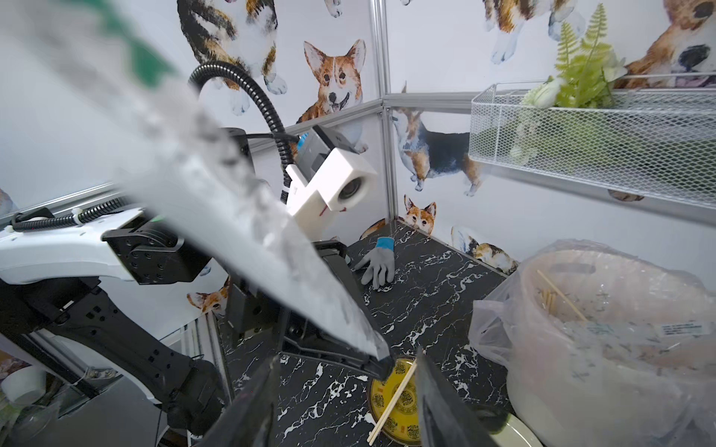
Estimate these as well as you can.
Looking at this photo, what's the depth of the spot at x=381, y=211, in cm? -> The camera is 101.4 cm from the spot at x=381, y=211.
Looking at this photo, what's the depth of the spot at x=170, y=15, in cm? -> The camera is 49.8 cm from the spot at x=170, y=15.
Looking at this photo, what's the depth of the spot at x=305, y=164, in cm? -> The camera is 16.8 cm from the spot at x=305, y=164.
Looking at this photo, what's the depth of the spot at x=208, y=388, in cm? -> The camera is 46.2 cm from the spot at x=208, y=388.
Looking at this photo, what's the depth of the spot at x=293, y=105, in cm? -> The camera is 68.8 cm from the spot at x=293, y=105.
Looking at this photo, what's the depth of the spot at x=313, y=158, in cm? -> The camera is 16.1 cm from the spot at x=313, y=158.
